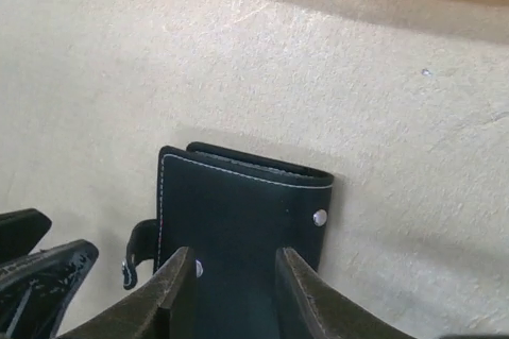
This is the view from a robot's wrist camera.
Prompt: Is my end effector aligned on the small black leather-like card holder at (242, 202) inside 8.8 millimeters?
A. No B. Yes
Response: A. No

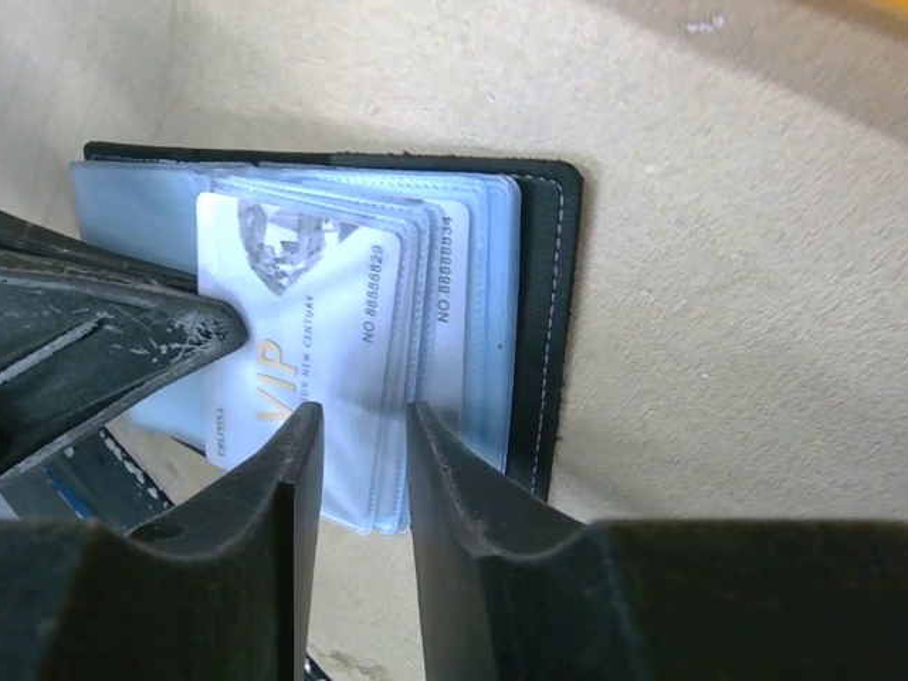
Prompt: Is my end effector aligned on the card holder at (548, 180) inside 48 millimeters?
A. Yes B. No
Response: B. No

